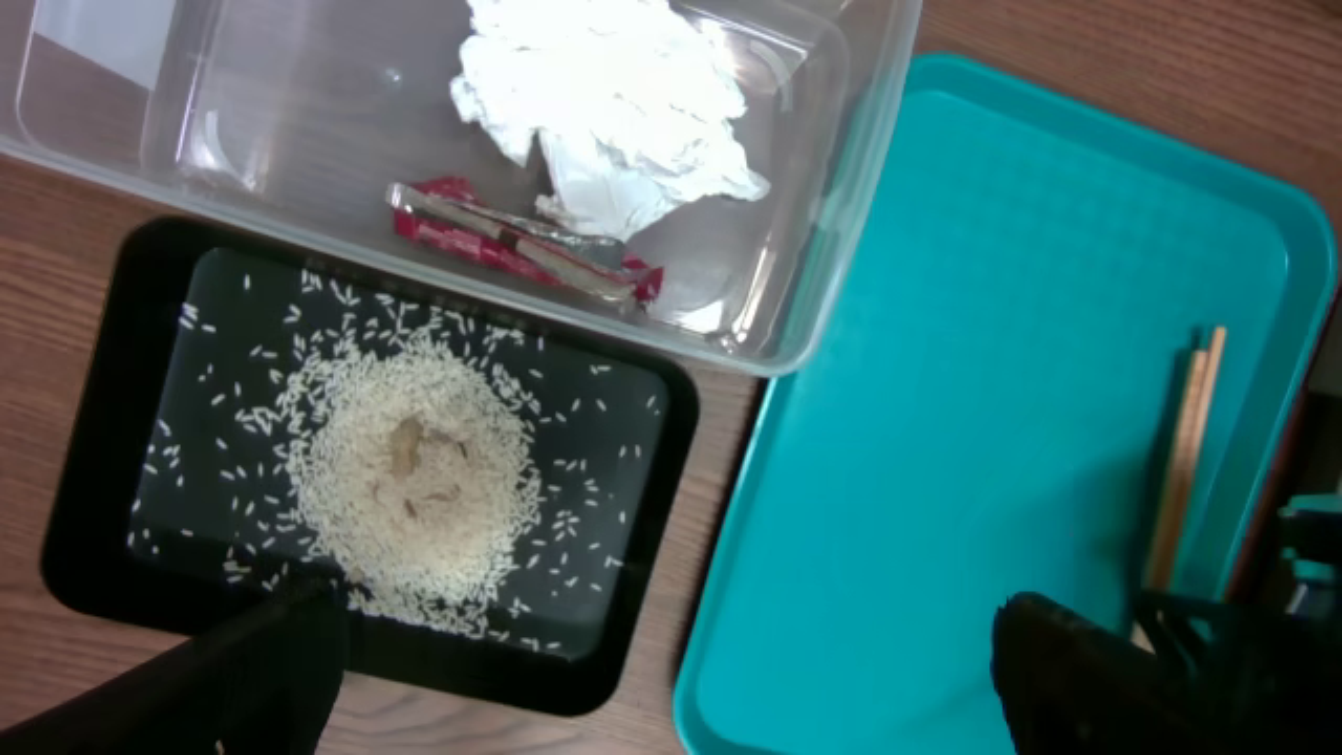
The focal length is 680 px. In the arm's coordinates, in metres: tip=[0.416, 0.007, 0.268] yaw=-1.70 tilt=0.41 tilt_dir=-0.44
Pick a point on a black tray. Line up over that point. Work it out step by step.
Black tray: pixel (137, 579)
Spot straight below the gripper: (602, 409)
Error right in the image ≈ -0.235 m
Error up in the image ≈ -0.088 m
Image right, in the arm's axes = (cos(yaw), sin(yaw)) = (cos(-1.70), sin(-1.70)) = (-0.129, -0.992)
Image up, in the arm's axes = (-sin(yaw), cos(yaw)) = (0.992, -0.129)
Move = error right × image right + error up × image up = -0.235 × (-0.129, -0.992) + (-0.088) × (0.992, -0.129) = (-0.057, 0.244) m
Goal = tip + move = (0.416, 0.007) + (-0.057, 0.244) = (0.359, 0.251) m
Distance to move = √((-0.057)² + 0.244²) = 0.251 m
Lined up already (within 0.02 m)? 0.251 ≥ 0.02, so no
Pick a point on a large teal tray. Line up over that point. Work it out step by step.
Large teal tray: pixel (1074, 240)
Spot straight below the gripper: (602, 409)
Error right in the image ≈ 0.269 m
Error up in the image ≈ 0.097 m
Image right, in the arm's axes = (cos(yaw), sin(yaw)) = (cos(-1.70), sin(-1.70)) = (-0.129, -0.992)
Image up, in the arm's axes = (-sin(yaw), cos(yaw)) = (0.992, -0.129)
Move = error right × image right + error up × image up = 0.269 × (-0.129, -0.992) + 0.097 × (0.992, -0.129) = (0.062, -0.279) m
Goal = tip + move = (0.416, 0.007) + (0.062, -0.279) = (0.478, -0.272) m
Distance to move = √(0.062² + (-0.279)²) = 0.286 m
Lined up already (within 0.02 m)? 0.286 ≥ 0.02, so no
